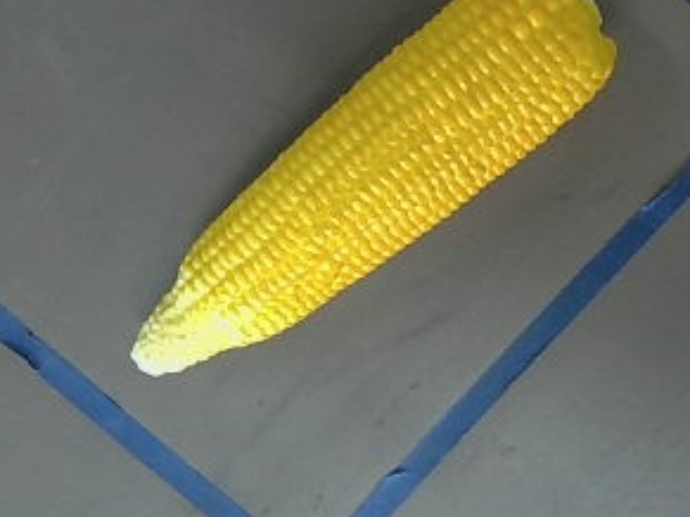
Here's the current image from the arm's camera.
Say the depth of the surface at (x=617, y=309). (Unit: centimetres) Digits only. 36.9
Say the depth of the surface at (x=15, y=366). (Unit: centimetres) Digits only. 39.1
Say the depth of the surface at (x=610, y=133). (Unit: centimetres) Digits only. 35.9
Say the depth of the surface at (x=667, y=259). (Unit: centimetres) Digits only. 36.4
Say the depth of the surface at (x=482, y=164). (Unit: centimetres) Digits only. 32.7
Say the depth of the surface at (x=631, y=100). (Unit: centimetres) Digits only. 35.7
